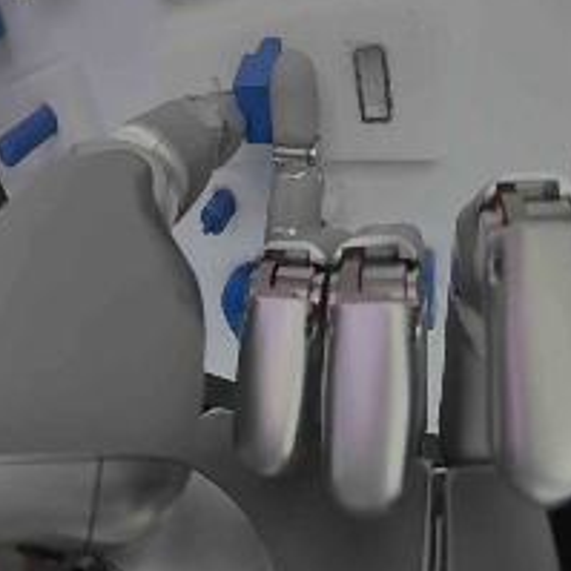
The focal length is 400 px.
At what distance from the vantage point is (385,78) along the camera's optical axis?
0.410ft

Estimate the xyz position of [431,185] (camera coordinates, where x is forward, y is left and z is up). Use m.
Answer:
(0.150, -0.059, 0.030)

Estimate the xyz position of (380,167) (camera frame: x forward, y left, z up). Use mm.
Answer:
(154, -39, 37)

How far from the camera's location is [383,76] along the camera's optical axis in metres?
0.125

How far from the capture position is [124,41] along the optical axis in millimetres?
161

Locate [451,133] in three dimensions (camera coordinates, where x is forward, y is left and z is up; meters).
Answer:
(0.135, -0.063, 0.043)

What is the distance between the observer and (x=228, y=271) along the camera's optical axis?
0.225 meters

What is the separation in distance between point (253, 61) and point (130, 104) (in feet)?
0.284

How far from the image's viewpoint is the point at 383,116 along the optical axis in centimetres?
13.3

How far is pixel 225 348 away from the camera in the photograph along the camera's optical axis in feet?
0.899

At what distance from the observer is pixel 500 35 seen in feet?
0.358

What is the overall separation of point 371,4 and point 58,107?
17.4cm

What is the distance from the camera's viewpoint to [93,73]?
17.8 cm

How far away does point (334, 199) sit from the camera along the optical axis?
16.8 centimetres
